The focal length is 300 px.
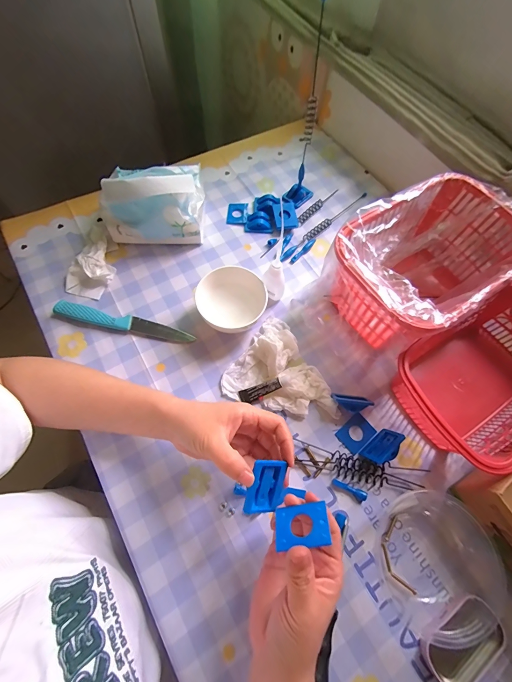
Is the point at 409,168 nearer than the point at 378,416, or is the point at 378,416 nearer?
the point at 378,416

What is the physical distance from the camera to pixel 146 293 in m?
0.422

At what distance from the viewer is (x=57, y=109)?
779mm

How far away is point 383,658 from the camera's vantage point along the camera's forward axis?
28.0cm

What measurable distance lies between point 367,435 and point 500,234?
0.304 meters

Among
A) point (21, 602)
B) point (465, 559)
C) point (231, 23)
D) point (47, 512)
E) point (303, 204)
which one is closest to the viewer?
point (21, 602)

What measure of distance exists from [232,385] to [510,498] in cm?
33.6

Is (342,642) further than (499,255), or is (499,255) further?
(499,255)

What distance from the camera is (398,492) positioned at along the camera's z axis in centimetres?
33.1

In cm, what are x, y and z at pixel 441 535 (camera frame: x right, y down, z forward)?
(19.8, 20.7, 32.0)

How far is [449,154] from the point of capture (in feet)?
1.343

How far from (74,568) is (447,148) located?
629 mm

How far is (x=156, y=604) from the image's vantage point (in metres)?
0.288

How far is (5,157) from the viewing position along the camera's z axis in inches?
32.76

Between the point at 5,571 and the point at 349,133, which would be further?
the point at 349,133

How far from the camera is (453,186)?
15.21 inches

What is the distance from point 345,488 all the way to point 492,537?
0.145 meters

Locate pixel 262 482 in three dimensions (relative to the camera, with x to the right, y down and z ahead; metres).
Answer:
(0.006, 0.122, 0.259)

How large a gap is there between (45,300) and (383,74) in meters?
0.615

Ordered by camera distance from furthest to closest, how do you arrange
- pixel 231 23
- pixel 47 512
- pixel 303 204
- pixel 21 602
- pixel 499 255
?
pixel 231 23 → pixel 303 204 → pixel 499 255 → pixel 47 512 → pixel 21 602

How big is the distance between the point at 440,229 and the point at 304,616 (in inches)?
17.59

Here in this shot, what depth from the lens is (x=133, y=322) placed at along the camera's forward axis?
0.398m

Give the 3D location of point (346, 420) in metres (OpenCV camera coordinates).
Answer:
(0.110, 0.097, 0.366)
